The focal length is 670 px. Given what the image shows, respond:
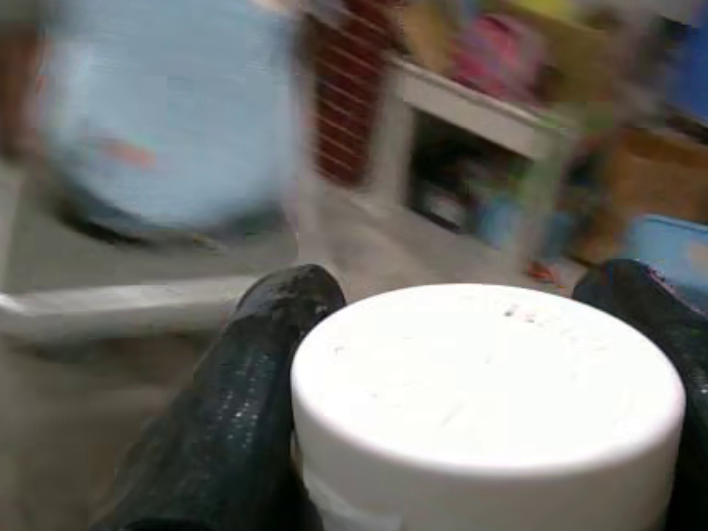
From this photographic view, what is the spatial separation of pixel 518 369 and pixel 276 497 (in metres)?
0.025

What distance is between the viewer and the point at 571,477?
0.053 metres

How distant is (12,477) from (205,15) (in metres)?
0.696

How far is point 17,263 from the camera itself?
2.523 ft

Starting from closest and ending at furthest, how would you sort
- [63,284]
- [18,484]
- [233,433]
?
[233,433], [63,284], [18,484]

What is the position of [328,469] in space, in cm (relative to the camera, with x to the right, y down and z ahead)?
(-0.2, 1.8, 5.9)

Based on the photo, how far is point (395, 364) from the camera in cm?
6.5

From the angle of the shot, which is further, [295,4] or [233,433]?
[295,4]

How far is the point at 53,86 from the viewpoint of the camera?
0.792 m

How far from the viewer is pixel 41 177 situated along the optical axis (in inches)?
36.18

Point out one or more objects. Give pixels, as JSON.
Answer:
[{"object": "white-capped jar", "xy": [487, 440]}]

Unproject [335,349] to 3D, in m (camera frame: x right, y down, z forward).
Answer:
(-0.002, 0.009, 0.068)

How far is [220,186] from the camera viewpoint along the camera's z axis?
825mm

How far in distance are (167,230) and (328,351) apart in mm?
772

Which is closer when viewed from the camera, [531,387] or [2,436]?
[531,387]

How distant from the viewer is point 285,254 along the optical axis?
84.0 centimetres

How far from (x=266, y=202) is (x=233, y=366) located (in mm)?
813

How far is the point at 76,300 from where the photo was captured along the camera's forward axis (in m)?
0.731
